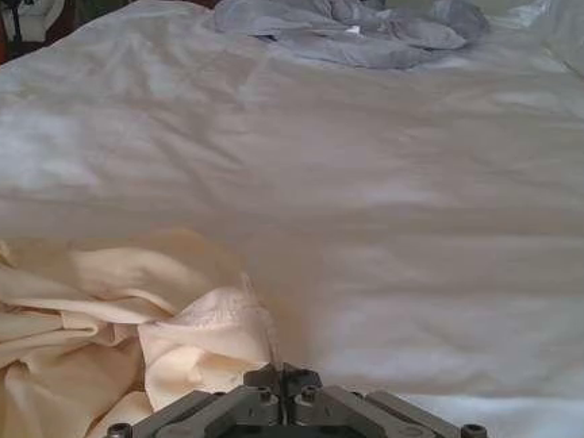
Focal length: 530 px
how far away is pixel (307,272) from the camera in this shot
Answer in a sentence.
The camera sees pixel (307,272) at a depth of 17 inches.
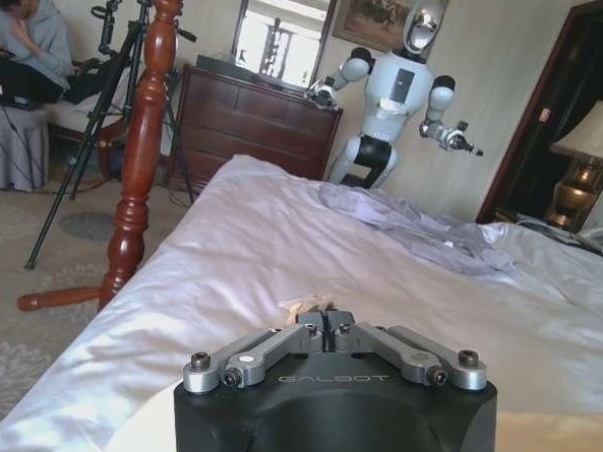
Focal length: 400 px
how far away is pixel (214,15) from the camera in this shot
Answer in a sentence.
The camera sees pixel (214,15) at a depth of 121 inches.
